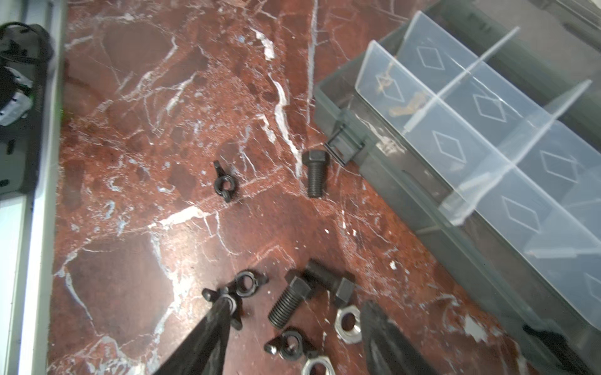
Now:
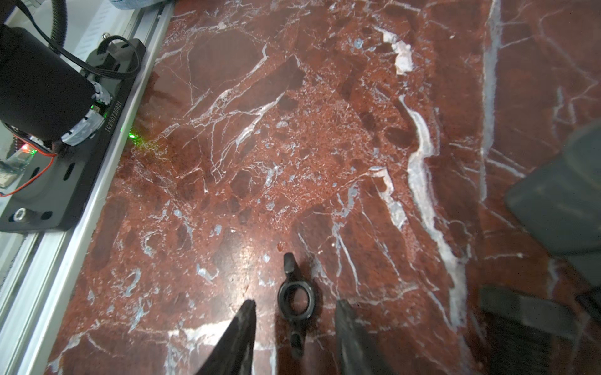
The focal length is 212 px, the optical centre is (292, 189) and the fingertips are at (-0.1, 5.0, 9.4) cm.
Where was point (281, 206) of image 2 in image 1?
[207, 143]
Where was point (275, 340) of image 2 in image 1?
[216, 208]
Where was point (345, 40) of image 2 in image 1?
[232, 35]
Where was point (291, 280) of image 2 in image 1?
[220, 176]
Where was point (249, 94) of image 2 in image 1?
[169, 74]
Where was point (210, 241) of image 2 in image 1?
[163, 172]
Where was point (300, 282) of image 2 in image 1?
[225, 177]
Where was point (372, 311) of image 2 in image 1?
[263, 181]
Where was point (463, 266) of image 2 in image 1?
[300, 153]
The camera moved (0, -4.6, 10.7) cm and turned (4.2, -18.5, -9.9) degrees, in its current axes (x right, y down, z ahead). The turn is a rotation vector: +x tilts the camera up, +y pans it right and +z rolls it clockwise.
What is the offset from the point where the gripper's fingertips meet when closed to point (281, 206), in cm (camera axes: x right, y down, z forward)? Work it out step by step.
In image 1: (207, 143)
Lens distortion: small, but non-square pixels can throw off triangulation
Depth: about 13.4 cm
Right of the camera = (x - centre x) * depth / focal length = (281 - 292) * 13.4 / 212 = -0.7 cm
Down from the camera = (y - centre y) * depth / focal length = (206 - 189) * 13.4 / 212 = 1.1 cm
Offset = (right, down, depth) - fingertips = (-0.7, 1.1, 13.4) - (-0.1, 5.0, 9.4) = (-0.6, -3.9, 4.0) cm
If I closed now, would that point be between the fingertips? no
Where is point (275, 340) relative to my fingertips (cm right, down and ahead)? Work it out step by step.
In image 1: (216, 208)
Lens distortion: small
With the camera's turn undone = (216, 208) rotated by (-4.2, 18.5, 9.9) degrees = (284, 215)
Disparity in y = 215 - 340 = -125 px
Pixels from centre = 215 - 189 = 26 px
Depth = (focal length * move down - pixels from centre * move ahead) / disparity = (212 * (-4.6) - 26 * 10.7) / (-125) = (-975.2 - 278.2) / (-125) = -1253.4 / (-125) = 10.0 cm
Right of the camera: about -0.8 cm
Down from the camera: about 6.7 cm
Offset = (right, down, depth) - fingertips = (-0.8, 6.7, 10.0) - (-0.1, 5.0, 9.4) = (-0.7, 1.7, 0.6) cm
If I closed now, would that point be between the fingertips? maybe
